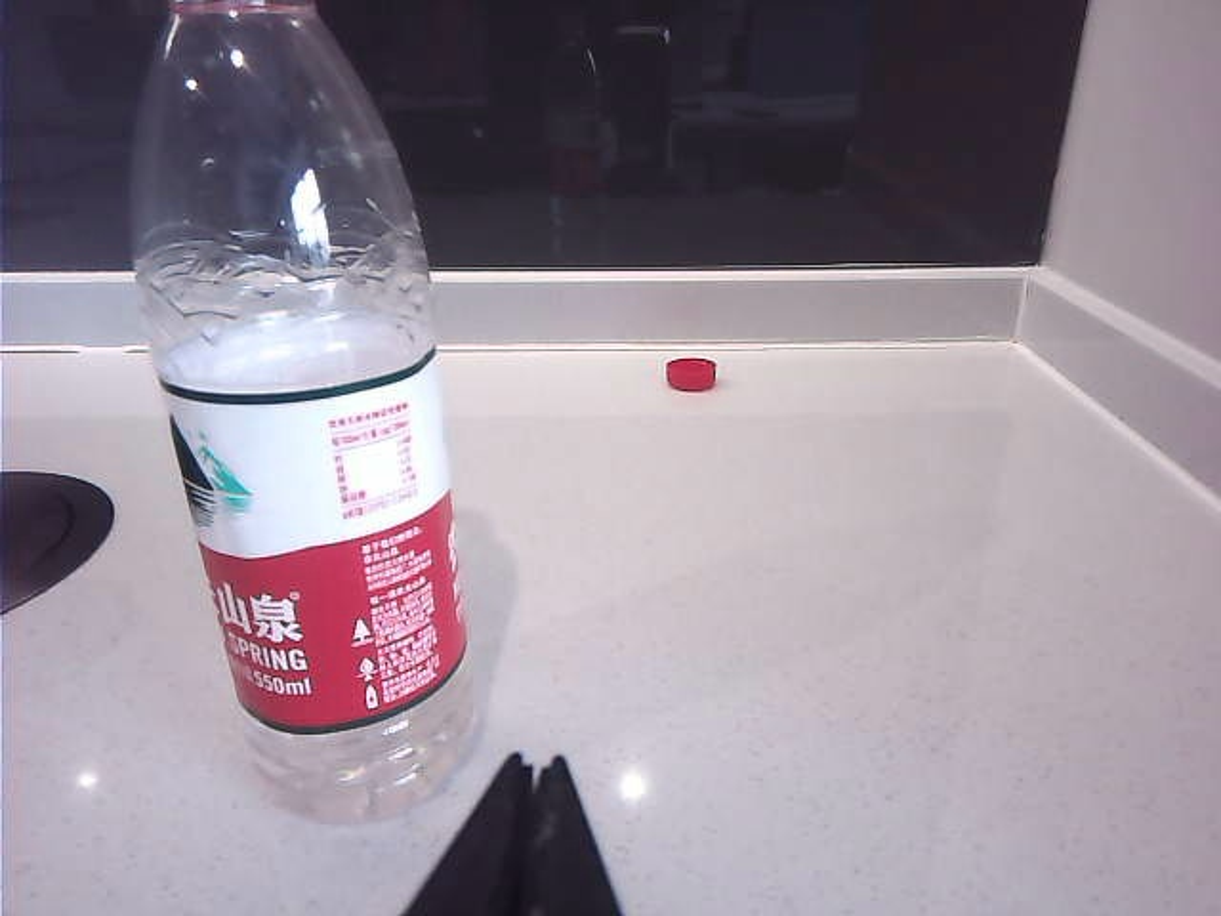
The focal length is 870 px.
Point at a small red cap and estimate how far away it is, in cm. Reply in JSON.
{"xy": [689, 373], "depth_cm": 56.9}
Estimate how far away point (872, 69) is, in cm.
59.0
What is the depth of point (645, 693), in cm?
29.5
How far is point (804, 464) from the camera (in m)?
0.461
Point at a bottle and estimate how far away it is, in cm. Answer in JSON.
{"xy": [281, 266], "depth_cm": 18.5}
